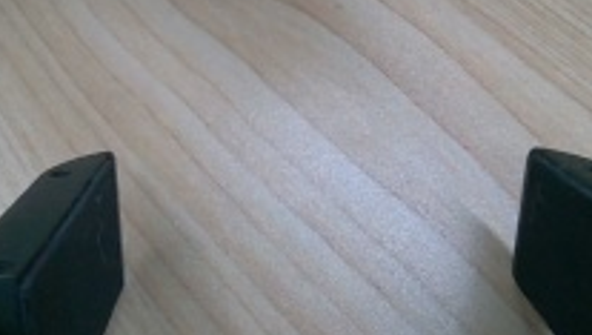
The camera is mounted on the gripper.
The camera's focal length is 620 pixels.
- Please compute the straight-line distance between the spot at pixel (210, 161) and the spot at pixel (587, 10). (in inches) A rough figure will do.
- 4 inches
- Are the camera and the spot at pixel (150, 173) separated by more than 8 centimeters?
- yes
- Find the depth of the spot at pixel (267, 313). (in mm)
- 103 millimeters
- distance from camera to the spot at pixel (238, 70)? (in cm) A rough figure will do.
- 13 centimeters
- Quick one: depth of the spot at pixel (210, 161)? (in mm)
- 116 millimeters
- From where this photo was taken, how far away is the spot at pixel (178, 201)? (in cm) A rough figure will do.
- 11 centimeters
